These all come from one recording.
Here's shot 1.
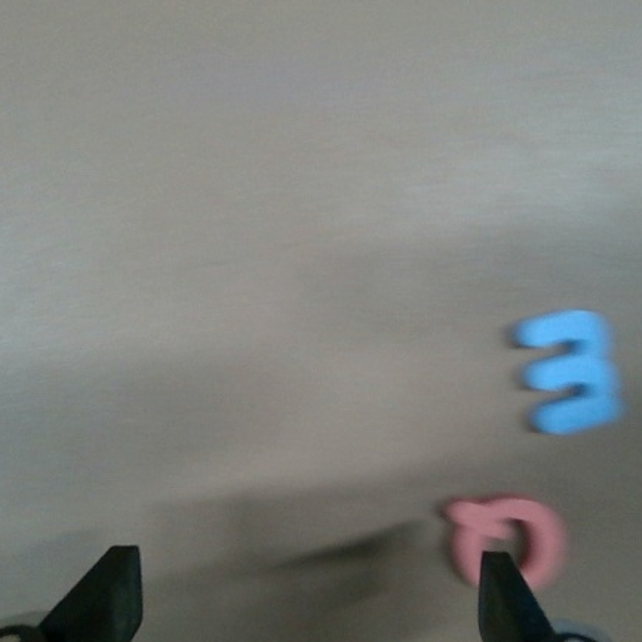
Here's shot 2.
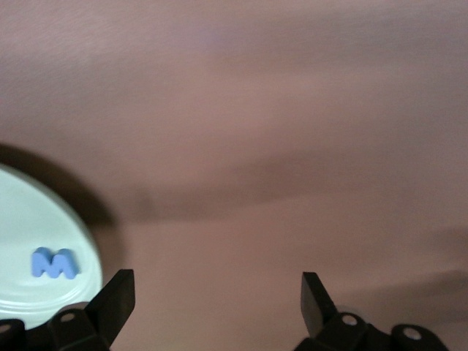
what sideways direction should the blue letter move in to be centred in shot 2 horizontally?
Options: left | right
right
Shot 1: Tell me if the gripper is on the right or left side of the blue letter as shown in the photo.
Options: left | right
left
